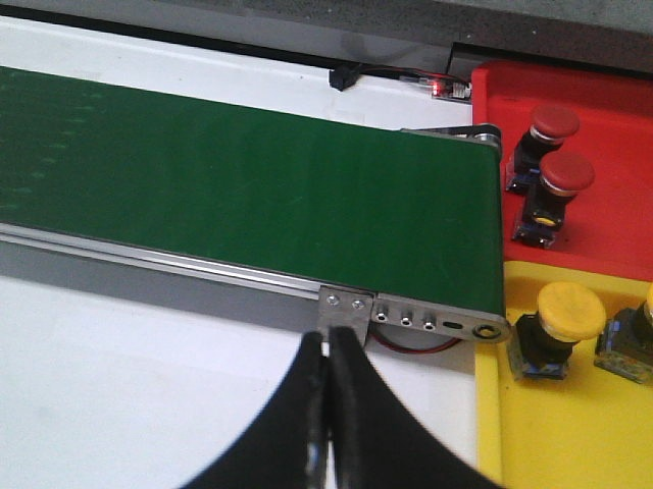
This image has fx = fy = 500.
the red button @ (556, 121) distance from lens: 0.39 m
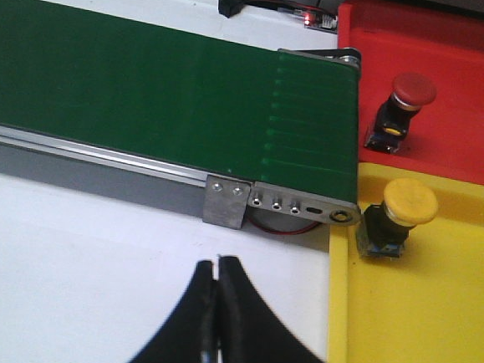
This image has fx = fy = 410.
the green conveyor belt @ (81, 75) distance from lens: 0.35 m
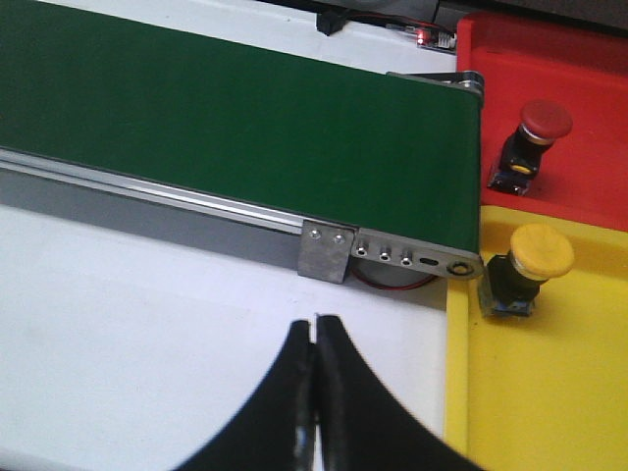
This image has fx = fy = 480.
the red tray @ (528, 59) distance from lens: 0.52 m
